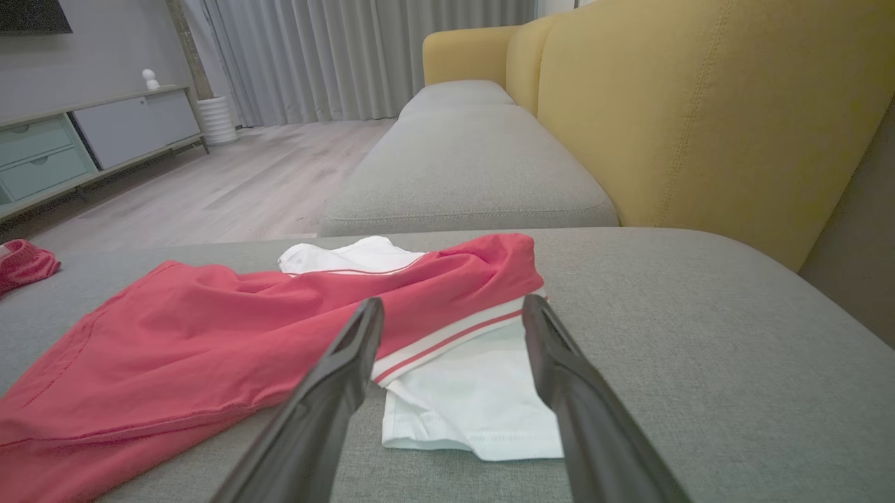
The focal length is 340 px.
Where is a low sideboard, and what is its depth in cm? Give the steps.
Location: (105, 139)
Endpoints: (80, 106), (102, 177)
Span in pixels = √((102 − 80)² + (177 − 106)²) = 74 px
Physical span ≈ 37.1 cm
Depth = focal length × physical span / span in pixels = 340 × 37.1 / 74 = 170.5 cm
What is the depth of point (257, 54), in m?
3.214
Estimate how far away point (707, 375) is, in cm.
23.3
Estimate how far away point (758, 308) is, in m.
0.291
